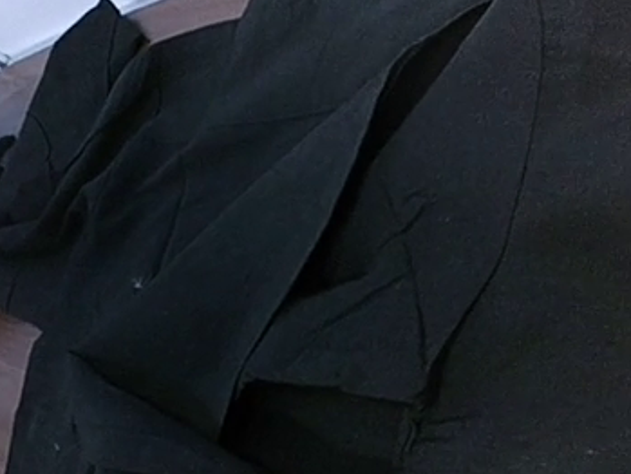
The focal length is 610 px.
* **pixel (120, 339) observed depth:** 29 cm
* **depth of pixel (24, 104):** 58 cm
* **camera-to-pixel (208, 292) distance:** 28 cm
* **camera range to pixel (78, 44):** 48 cm
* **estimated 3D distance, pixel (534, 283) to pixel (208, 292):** 15 cm
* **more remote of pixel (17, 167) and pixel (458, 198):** pixel (17, 167)
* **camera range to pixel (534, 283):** 21 cm
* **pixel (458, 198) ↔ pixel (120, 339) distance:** 18 cm
